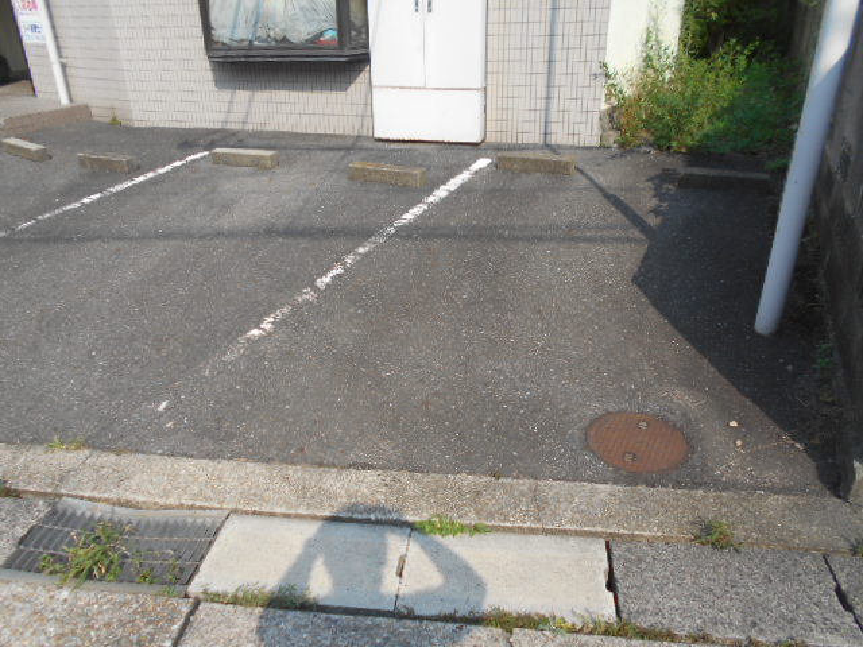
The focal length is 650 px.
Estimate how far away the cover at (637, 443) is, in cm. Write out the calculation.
Opposite edges: (585, 439), (689, 447)
True span ≈ 36.3 cm
Apparent span = √((689 - 585)² + (447 - 439)²) = 104 px
Depth = focal length × true span / apparent span = 650 × 36.3 / 104 = 226.9 cm
